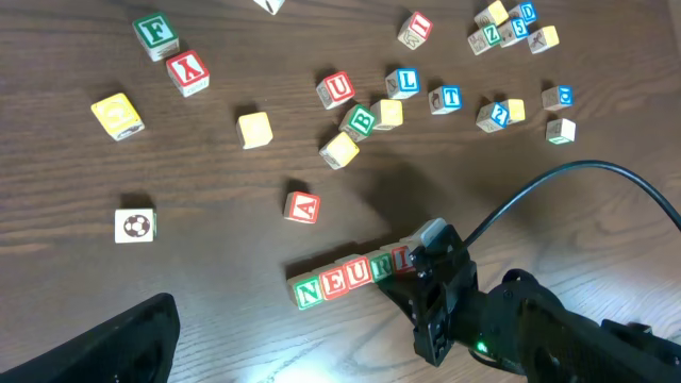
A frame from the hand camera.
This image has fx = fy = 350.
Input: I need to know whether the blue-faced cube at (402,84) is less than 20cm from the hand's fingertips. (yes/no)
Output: no
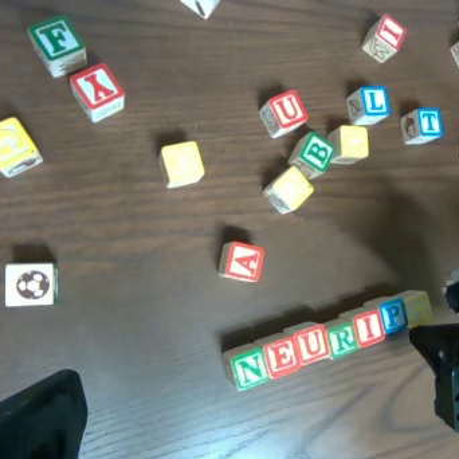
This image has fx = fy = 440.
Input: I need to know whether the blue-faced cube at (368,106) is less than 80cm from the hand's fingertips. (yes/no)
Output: yes
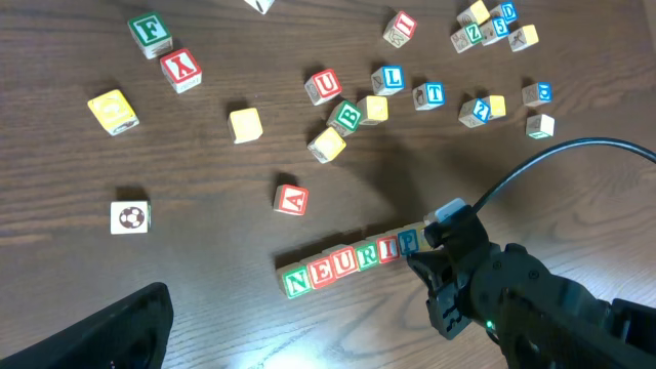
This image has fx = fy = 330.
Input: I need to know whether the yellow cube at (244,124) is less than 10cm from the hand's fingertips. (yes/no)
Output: no
